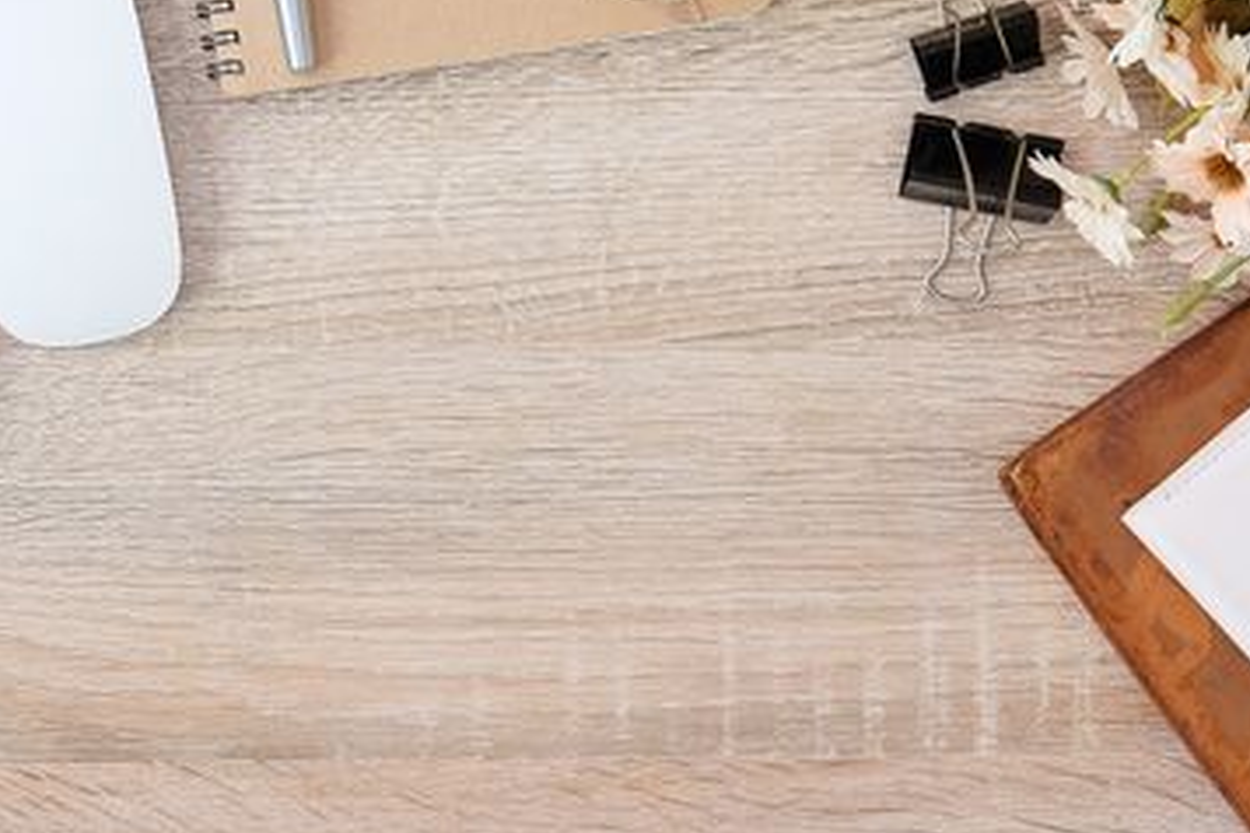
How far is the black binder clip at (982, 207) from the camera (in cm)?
75.4
